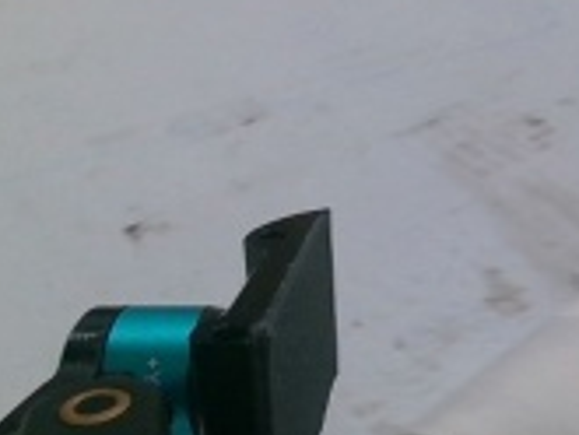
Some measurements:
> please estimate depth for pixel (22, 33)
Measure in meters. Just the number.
0.331
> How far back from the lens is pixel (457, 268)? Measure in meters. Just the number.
0.248
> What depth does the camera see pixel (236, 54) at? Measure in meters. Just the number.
0.342
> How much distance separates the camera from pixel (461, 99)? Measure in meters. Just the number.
0.337
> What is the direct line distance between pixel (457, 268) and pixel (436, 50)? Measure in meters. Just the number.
0.159
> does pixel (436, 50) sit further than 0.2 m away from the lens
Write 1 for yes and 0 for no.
1
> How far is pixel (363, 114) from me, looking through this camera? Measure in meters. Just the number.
0.316
